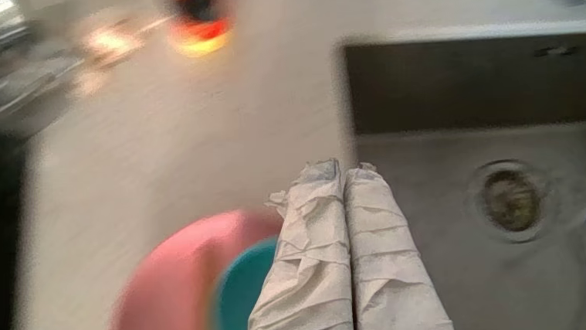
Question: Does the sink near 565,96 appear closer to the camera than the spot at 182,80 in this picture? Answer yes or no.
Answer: No

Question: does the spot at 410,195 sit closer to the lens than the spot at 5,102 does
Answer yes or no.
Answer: No

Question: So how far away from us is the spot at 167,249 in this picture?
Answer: 37 cm

